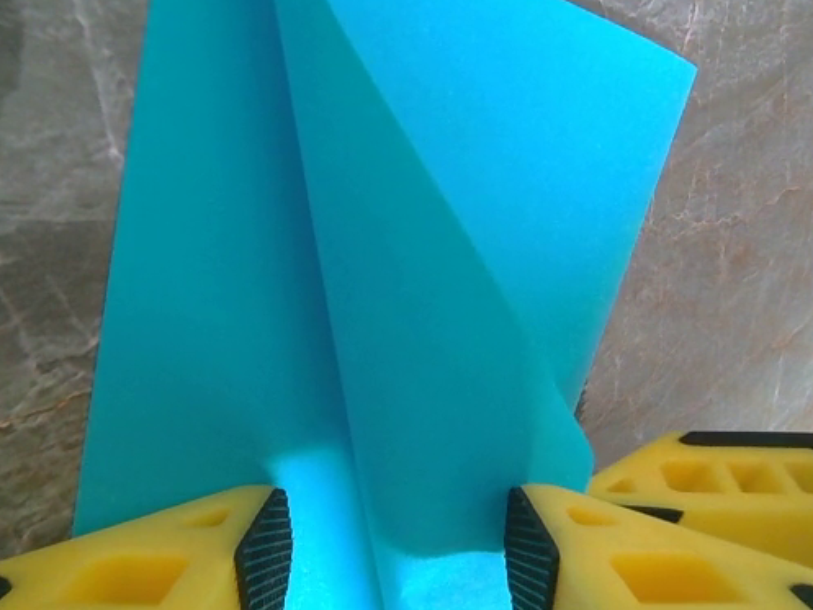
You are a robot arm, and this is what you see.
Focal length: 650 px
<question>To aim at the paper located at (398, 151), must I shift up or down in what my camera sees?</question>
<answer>up</answer>
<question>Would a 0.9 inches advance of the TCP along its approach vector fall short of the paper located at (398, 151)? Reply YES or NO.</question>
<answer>NO.</answer>
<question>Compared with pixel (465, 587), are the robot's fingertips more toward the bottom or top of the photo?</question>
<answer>Top.</answer>
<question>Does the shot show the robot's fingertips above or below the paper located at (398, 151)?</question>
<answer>Below.</answer>
